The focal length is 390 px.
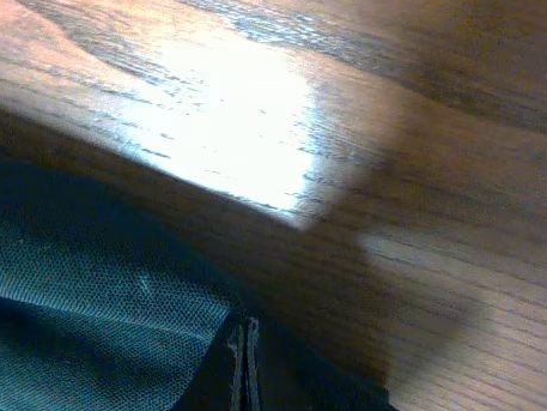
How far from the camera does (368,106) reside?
0.086 metres

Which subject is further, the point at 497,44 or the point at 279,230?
the point at 279,230

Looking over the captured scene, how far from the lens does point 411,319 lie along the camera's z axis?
0.108 m

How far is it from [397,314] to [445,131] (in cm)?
5.1

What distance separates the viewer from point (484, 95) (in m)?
0.080

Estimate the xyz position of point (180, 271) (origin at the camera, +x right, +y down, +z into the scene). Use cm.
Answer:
(-2.5, 1.8, 10.3)

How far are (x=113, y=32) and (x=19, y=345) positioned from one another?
106mm

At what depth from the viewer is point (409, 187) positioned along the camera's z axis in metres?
0.092

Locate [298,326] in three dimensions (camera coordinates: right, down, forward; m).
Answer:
(0.007, 0.037, 0.119)

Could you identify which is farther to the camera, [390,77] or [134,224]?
[134,224]

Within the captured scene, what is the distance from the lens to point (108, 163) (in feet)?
0.357

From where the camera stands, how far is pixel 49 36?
0.096 metres

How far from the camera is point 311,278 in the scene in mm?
110

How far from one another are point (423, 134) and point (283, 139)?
3.1 cm

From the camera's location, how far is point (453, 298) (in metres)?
0.102

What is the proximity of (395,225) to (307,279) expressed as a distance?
2.9 cm

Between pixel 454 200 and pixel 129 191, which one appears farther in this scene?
pixel 129 191

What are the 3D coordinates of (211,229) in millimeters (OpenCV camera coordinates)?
(-18, 7, 111)

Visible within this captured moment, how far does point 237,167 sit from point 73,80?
0.050m

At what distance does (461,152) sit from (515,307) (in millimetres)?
43

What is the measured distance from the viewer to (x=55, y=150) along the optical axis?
11.2cm
